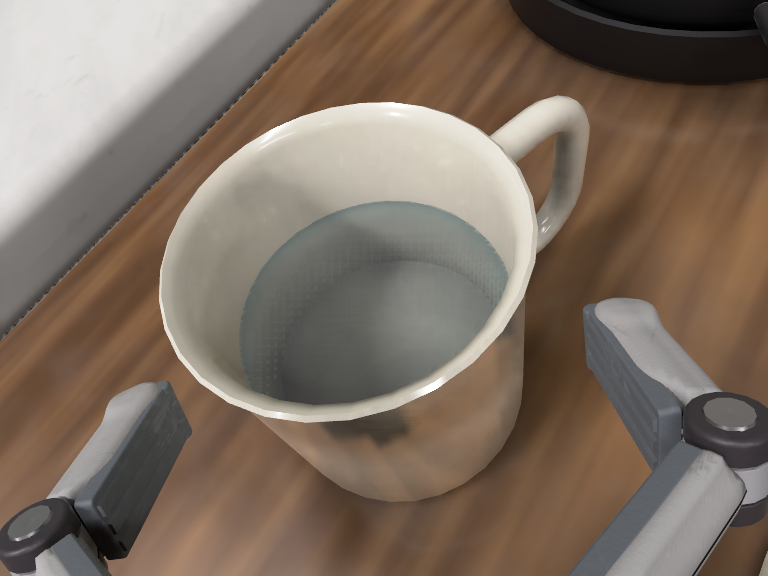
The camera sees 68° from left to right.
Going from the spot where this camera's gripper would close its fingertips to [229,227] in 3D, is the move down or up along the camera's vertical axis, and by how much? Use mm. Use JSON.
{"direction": "up", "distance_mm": 33}

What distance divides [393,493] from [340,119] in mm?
99

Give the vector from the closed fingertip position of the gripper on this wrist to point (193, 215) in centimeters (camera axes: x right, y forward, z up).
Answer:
(-4.2, 0.2, 3.5)

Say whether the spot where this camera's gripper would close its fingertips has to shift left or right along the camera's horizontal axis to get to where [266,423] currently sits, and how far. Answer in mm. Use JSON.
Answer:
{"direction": "left", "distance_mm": 24}

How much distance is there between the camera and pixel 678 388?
0.090 m

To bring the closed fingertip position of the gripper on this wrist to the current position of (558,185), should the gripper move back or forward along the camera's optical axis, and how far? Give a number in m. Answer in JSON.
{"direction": "forward", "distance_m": 0.040}

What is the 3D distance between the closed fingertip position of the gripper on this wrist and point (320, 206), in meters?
0.055

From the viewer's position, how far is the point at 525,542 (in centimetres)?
15.3

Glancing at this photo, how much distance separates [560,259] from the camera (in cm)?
19.7

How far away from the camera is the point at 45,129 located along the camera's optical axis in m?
0.299

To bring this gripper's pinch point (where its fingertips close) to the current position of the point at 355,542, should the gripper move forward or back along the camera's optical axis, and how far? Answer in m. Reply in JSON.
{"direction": "forward", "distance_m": 0.033}

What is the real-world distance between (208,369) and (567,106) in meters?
0.104

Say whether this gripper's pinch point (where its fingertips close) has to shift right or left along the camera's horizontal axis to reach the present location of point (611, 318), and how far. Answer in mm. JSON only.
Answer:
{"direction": "right", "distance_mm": 46}

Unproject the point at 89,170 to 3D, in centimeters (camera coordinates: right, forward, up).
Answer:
(-15.4, 29.7, 6.2)

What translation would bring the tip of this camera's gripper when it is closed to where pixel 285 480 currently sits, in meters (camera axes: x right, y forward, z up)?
(-0.029, 0.047, -0.041)

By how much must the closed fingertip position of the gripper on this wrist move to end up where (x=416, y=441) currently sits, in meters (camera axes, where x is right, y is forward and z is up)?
(0.009, -0.010, -0.014)

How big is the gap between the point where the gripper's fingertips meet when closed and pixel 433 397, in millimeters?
27

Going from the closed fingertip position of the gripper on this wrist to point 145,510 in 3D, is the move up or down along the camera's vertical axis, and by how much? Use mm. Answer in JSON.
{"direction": "down", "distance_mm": 25}

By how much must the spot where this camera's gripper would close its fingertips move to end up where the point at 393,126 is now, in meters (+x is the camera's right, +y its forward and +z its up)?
(0.004, 0.009, 0.057)

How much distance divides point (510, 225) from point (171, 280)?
2.90 inches
